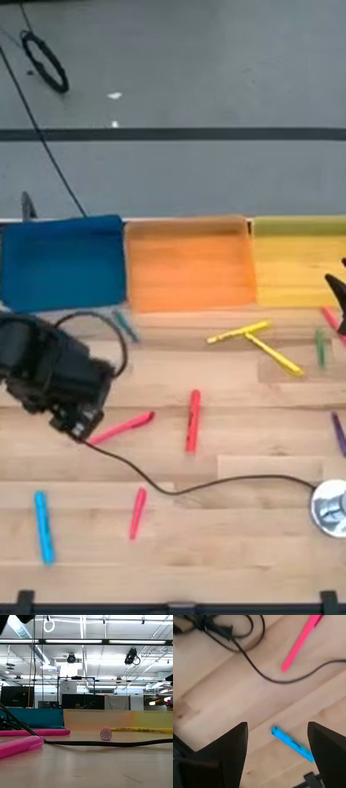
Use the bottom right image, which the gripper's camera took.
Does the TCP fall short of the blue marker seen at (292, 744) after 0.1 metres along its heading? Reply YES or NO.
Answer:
YES
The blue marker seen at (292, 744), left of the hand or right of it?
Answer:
Looks like right.
